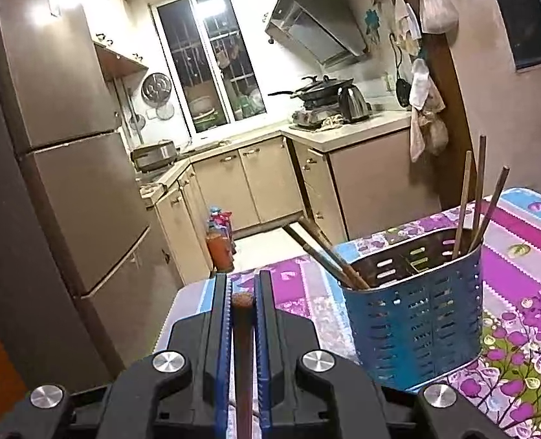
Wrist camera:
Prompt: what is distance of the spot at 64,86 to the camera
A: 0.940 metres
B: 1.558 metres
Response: A

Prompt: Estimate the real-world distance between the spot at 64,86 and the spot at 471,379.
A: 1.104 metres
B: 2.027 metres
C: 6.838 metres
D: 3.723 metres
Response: A

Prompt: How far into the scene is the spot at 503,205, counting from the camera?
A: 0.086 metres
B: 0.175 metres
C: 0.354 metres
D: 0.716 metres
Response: D

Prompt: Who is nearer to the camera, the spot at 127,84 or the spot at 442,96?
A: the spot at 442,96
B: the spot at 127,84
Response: A

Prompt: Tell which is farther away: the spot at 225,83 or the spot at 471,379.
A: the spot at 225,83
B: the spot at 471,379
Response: A

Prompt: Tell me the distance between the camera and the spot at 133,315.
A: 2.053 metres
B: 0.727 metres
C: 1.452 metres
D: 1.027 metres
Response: D

